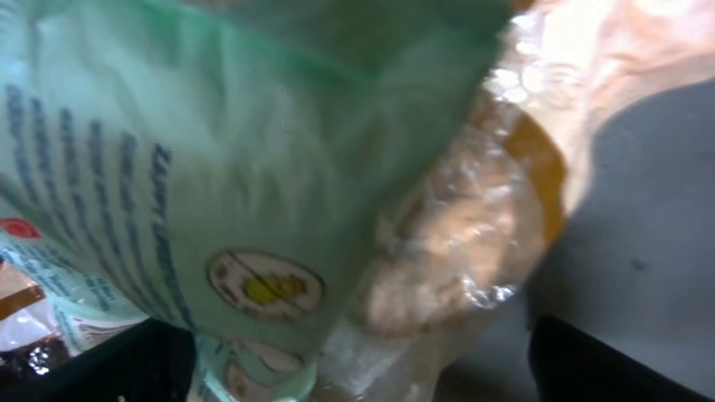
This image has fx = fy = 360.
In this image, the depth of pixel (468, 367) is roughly 10.9 centimeters.
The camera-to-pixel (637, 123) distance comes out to 8.6 centimeters.
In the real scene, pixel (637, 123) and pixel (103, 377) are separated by 12.6 centimeters, point to point.
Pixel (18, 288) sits 11.1 centimeters from the camera.
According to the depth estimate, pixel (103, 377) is 6.5 centimeters from the camera.
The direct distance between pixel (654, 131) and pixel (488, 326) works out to 6.5 centimeters.
